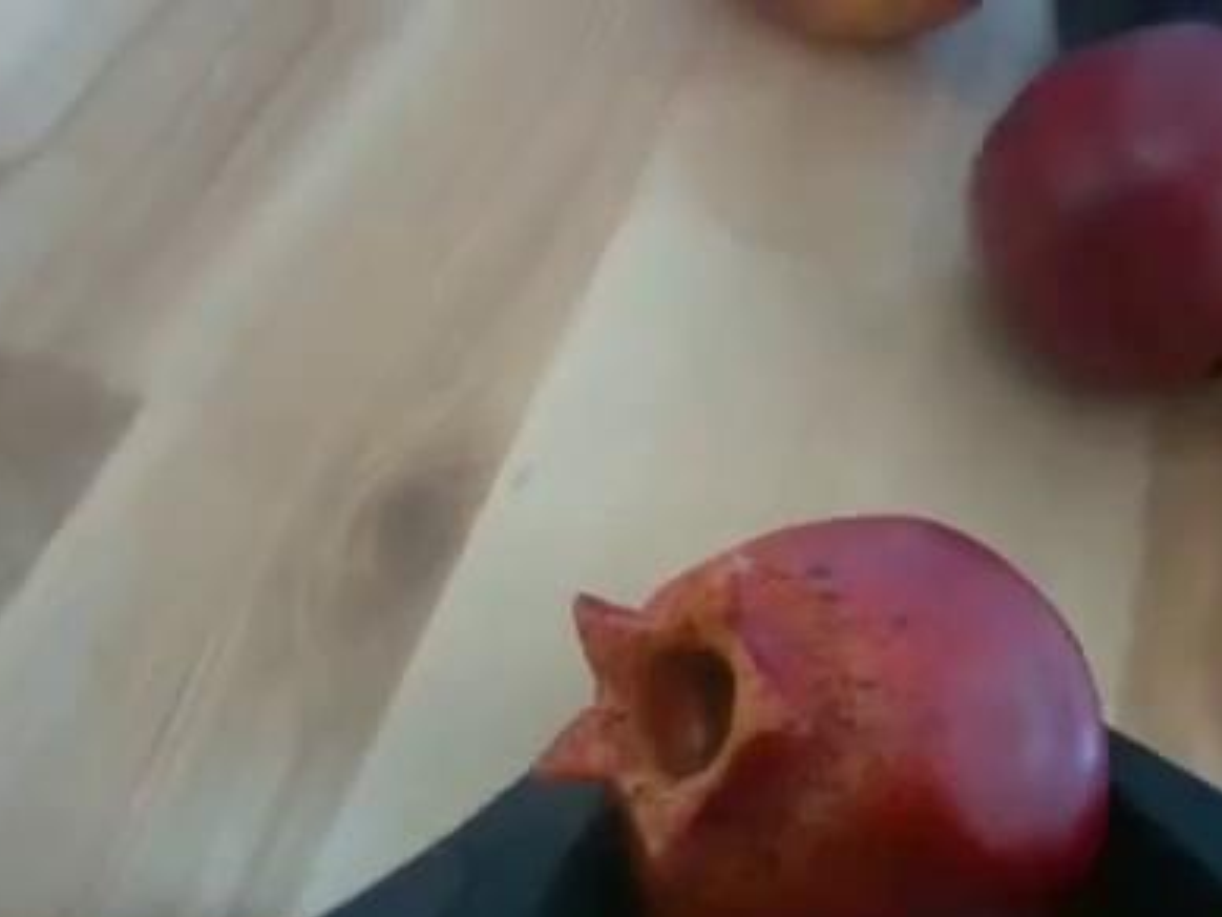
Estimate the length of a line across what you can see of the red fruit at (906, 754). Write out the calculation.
True span ≈ 4.1 cm
Edges: (631, 847), (1094, 691)
Span in the image = sqrt((1094 - 631)^2 + (847 - 691)^2) = 489 px
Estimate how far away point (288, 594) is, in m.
0.12
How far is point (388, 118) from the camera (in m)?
0.15
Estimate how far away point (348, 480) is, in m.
0.12
